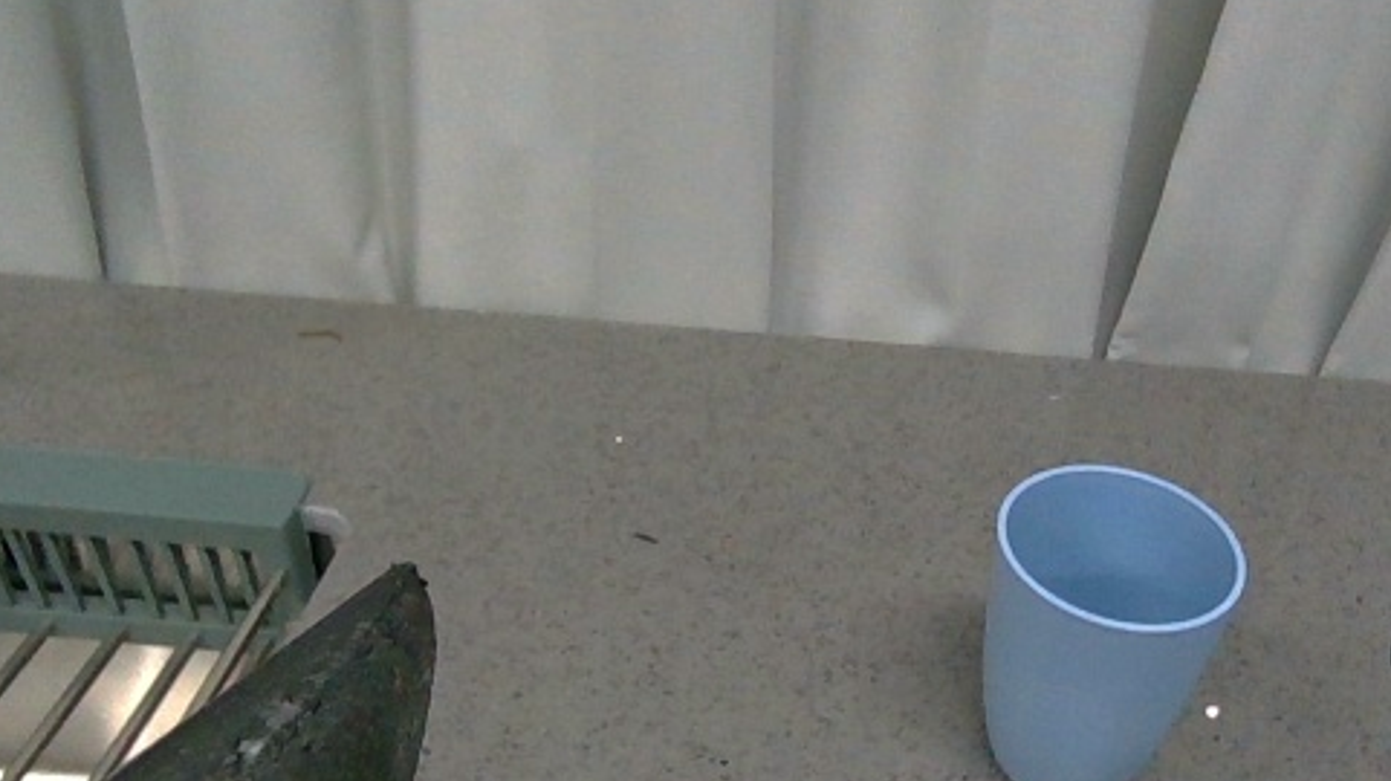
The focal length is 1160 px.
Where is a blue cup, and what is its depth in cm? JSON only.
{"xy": [1120, 568], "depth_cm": 41.7}
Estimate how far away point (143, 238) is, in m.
0.669
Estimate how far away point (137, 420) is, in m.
0.565
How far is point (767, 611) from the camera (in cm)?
48.1
